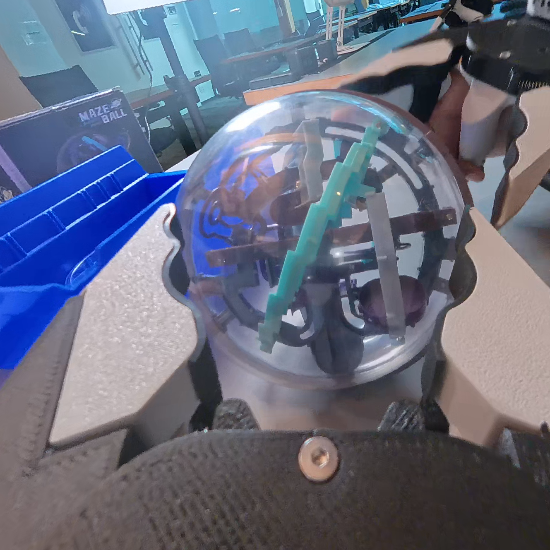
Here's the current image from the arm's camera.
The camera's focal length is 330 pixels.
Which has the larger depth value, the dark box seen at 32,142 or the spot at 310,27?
spot at 310,27

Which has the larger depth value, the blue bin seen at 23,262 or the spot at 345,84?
blue bin seen at 23,262

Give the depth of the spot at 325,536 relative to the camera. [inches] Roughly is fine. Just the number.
2

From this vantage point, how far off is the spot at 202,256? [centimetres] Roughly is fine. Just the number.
14

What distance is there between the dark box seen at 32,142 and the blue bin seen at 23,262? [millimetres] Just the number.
138

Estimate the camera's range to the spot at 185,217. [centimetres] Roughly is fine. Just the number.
14

